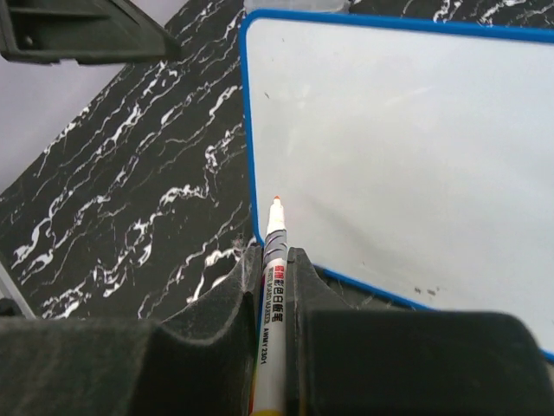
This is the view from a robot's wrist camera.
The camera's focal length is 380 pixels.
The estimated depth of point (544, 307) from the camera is 0.243 m.
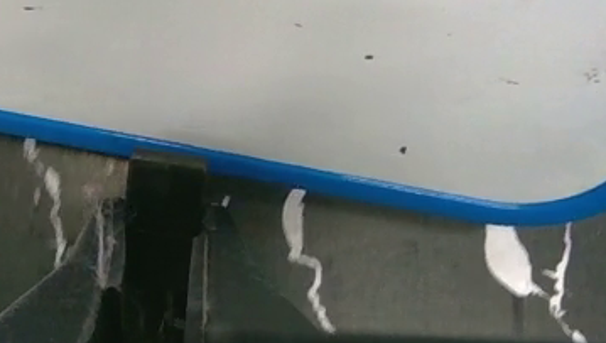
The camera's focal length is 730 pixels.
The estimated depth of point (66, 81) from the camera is 0.117 m.
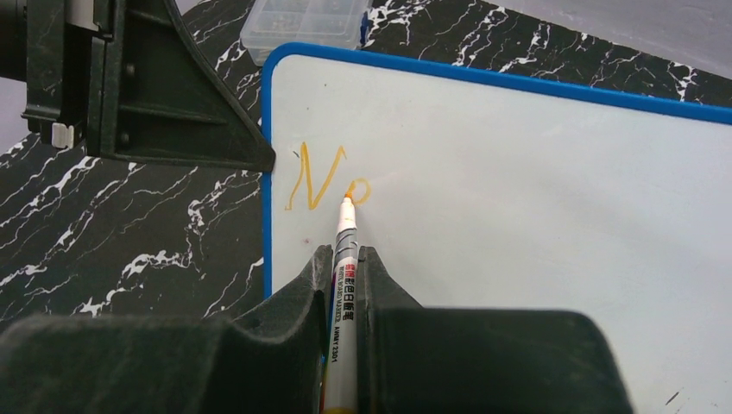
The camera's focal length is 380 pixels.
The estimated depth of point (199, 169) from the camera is 0.389 m.
